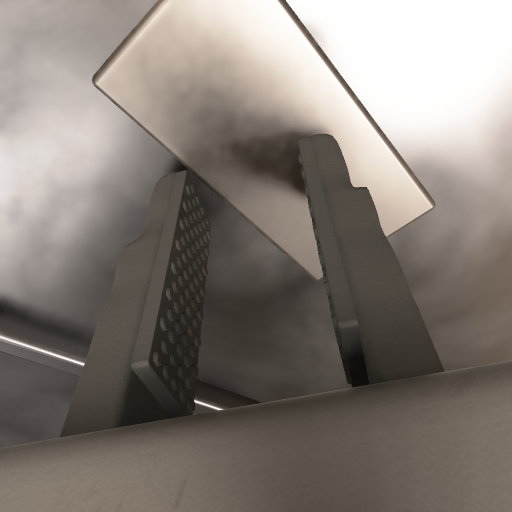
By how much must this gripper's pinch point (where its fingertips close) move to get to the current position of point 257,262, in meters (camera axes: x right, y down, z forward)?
(0.002, 0.032, 0.015)

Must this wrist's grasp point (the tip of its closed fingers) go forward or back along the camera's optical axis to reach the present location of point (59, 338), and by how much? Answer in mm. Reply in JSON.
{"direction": "forward", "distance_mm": 33}

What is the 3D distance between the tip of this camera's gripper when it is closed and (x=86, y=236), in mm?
61

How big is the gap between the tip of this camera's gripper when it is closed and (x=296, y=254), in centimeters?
3.5

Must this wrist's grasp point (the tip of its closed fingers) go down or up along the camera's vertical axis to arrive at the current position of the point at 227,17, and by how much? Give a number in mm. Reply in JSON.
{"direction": "up", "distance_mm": 27}

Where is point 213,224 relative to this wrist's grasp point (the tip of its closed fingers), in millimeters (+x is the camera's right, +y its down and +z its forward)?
(-13, 19, 4)

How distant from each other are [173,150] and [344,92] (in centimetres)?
5.0

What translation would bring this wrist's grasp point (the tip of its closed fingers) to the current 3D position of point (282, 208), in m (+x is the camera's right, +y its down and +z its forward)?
(0.010, 0.015, -0.004)

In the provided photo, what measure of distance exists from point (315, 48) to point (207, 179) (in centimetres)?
4.7

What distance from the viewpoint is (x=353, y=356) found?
0.076m

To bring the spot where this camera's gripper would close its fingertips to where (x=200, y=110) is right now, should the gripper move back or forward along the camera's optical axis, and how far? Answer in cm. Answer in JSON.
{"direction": "back", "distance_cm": 2.6}

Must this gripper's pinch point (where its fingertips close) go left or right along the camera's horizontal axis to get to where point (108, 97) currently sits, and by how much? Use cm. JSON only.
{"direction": "left", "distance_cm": 3.7}

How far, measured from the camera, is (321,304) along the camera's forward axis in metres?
0.174

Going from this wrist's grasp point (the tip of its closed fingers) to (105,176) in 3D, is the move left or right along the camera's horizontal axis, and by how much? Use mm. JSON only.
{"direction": "left", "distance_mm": 45}

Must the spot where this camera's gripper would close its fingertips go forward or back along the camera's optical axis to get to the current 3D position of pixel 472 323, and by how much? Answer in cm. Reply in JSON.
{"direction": "forward", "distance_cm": 4.2}

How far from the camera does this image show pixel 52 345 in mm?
172

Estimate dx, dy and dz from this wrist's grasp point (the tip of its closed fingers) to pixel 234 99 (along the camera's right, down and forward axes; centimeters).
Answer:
(-0.4, -1.2, -2.7)

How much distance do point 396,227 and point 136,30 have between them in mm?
98

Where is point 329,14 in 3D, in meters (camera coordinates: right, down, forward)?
(0.018, -0.060, 0.107)

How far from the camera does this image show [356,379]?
8.0 cm
